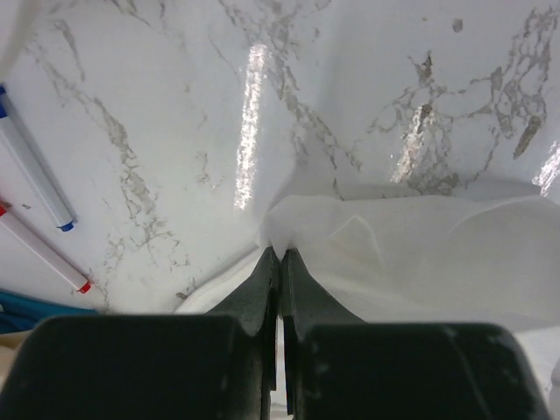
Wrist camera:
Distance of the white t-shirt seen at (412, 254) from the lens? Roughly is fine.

198 mm

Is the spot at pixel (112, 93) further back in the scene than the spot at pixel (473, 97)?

Yep

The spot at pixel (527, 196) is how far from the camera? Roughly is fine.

169 mm

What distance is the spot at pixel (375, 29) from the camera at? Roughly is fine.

141 mm

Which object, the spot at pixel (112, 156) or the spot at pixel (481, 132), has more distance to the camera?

The spot at pixel (112, 156)

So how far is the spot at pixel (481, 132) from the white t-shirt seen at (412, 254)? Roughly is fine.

77 mm

